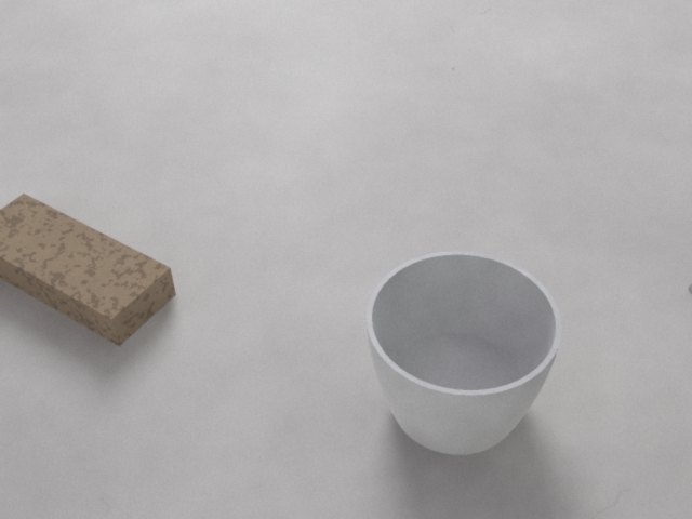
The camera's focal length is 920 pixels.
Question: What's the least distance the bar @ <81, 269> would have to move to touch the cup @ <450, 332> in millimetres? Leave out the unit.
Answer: 80

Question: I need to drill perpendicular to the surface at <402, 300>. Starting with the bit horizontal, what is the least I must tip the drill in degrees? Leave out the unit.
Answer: 8

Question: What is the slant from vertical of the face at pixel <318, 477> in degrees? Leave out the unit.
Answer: 90

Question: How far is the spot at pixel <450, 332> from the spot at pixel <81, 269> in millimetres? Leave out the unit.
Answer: 126

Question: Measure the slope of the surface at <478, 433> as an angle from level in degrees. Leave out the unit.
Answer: 77

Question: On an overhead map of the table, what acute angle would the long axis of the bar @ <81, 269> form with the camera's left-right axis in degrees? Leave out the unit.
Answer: 34

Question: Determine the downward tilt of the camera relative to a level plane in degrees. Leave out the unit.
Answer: 44

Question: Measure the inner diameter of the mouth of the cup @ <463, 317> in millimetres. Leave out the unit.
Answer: 51

